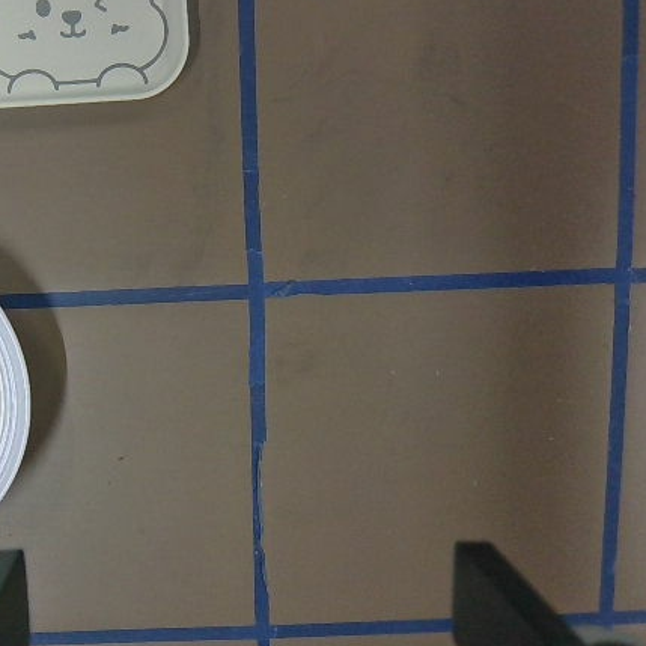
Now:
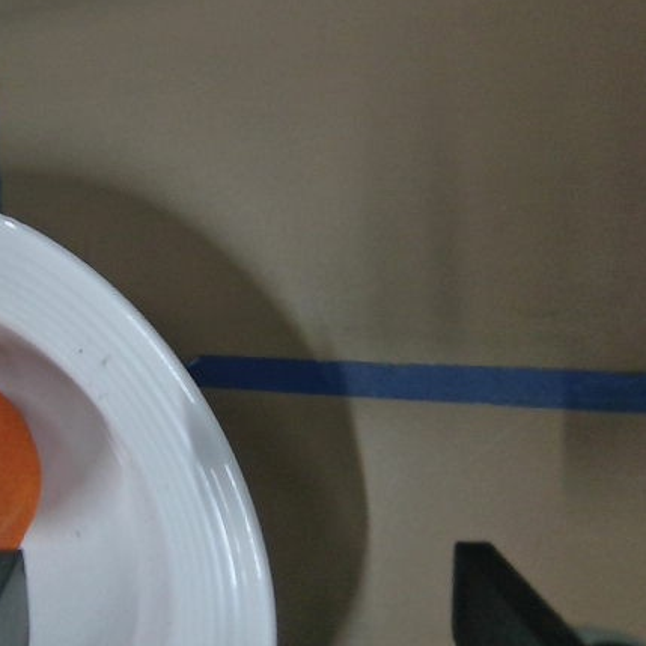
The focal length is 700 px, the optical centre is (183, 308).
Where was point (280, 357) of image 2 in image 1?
[26, 293]
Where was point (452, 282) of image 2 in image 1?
[93, 258]
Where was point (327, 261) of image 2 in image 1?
[45, 251]
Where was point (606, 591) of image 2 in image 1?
[153, 371]
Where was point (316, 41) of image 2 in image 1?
[37, 163]
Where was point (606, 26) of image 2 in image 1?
[137, 168]
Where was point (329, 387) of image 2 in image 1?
[47, 304]
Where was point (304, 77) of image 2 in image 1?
[32, 177]
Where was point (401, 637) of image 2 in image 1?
[82, 408]
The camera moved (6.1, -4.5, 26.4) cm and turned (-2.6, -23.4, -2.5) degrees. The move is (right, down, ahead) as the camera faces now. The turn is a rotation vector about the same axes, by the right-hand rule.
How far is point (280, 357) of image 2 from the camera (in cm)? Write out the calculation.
In image 1: (26, 293)
Lens distortion: small
Without the rotation = (26, 293) rotated by (2.6, 23.4, 2.5) degrees = (317, 260)
Disparity in y = 260 − 357 = -97 px
Pixels from centre = 260 − 308 = -48 px
Depth = (focal length × move down − pixels from centre × move ahead) / disparity = (700 × (-4.5) − (-48) × 26.4) / (-97) = (-3150 − (-1267.2)) / (-97) = -1882.8 / (-97) = 19.4 cm
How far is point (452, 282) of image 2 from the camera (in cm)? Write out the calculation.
In image 1: (93, 258)
Lens distortion: small
Without the rotation = (93, 258) rotated by (2.6, 23.4, 2.5) degrees = (388, 226)
Disparity in x = 388 − 452 = -64 px
Pixels from centre = 388 − 183 = 205 px
Depth = (focal length × move right − pixels from centre × move ahead) / disparity = (700 × 6.1 − 205 × 26.4) / (-64) = (4270 − 5412) / (-64) = -1142 / (-64) = 17.8 cm
